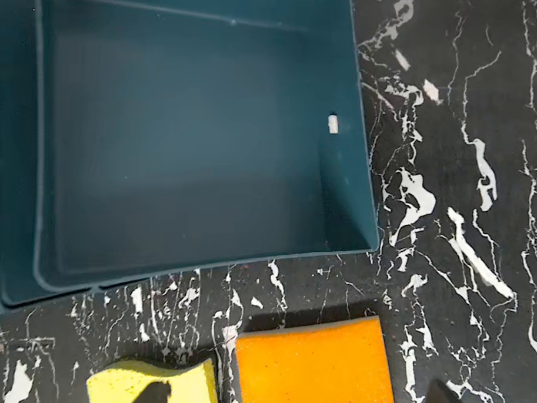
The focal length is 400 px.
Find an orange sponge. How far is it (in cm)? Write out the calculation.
Pixel: (314, 377)
Opposite edges: (242, 391), (388, 372)
Size in the image = √((388 − 242)² + (391 − 372)²) = 147 px
Actual size ≈ 11.4 cm
Depth = focal length × actual size ÷ size in the image = 400 × 11.4 ÷ 147 = 31.0 cm
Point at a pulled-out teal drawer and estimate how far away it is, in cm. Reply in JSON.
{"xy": [195, 112], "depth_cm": 28.2}
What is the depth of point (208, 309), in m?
0.340
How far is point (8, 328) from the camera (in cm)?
37.6
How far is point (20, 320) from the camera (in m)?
0.374
